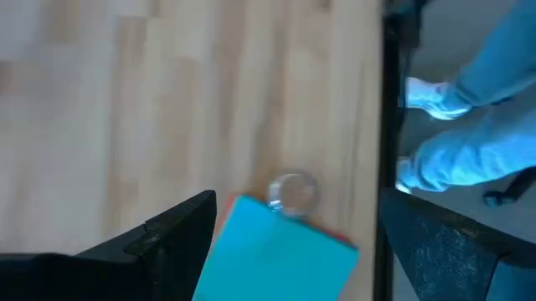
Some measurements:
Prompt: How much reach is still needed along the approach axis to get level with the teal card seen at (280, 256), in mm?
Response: 112

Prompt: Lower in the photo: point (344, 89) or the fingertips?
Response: the fingertips

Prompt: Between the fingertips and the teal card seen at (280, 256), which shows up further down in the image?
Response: the teal card seen at (280, 256)

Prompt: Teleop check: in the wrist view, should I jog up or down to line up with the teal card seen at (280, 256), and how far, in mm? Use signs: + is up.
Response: -125

